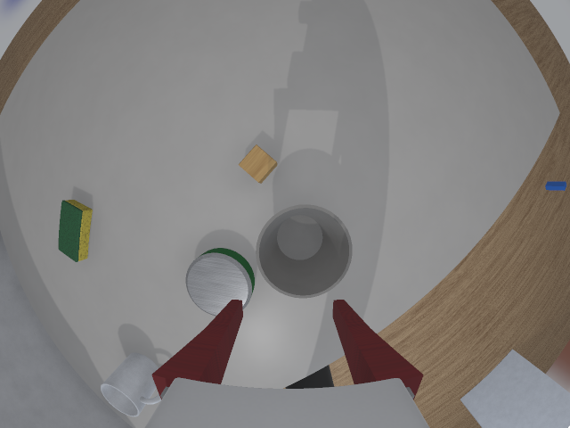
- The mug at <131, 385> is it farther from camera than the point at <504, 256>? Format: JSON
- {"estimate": false}
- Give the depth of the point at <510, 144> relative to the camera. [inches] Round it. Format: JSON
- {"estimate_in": 11}
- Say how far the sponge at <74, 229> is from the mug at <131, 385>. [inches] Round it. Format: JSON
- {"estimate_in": 10}
